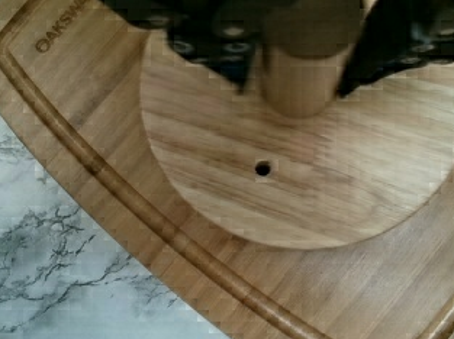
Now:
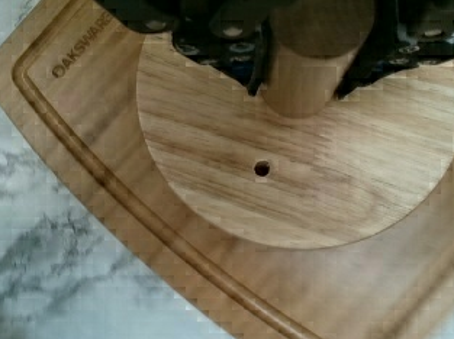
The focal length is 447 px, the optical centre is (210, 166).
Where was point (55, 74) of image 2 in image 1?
[39, 49]
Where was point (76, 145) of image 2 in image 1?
[62, 128]
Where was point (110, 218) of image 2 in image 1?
[102, 212]
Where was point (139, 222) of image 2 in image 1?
[136, 216]
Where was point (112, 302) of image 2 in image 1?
[106, 310]
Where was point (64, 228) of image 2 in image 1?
[52, 225]
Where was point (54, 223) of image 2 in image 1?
[41, 220]
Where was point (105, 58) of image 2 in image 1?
[95, 28]
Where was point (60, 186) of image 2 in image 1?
[46, 176]
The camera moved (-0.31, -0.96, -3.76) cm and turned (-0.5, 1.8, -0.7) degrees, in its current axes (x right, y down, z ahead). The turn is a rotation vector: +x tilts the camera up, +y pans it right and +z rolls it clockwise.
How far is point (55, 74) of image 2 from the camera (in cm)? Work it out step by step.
Match in image 1: (39, 49)
Lens distortion: small
Corrected for the turn = (39, 49) rotated by (0.5, -1.8, 0.7) degrees = (24, 41)
Parallax in y = 41 - 74 = -33 px
Pixels from centre = 41 - 166 = -125 px
Depth = (focal length · move down - pixels from centre · move ahead) / parallax = (447 · (-0.96) - (-125) · (-3.76)) / (-33) = (-429.12 - 470) / (-33) = -899.12 / (-33) = 27.2 cm
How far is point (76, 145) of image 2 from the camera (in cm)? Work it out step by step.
Match in image 1: (62, 128)
Lens distortion: small
Corrected for the turn = (62, 128) rotated by (0.5, -1.8, 0.7) degrees = (47, 122)
Parallax in x = 47 - 76 = -29 px
Pixels from centre = 47 - 210 = -163 px
Depth = (focal length · move right - pixels from centre · move ahead) / parallax = (447 · (-0.31) - (-163) · (-3.76)) / (-29) = (-138.57 - 612.88) / (-29) = -751.45 / (-29) = 25.9 cm
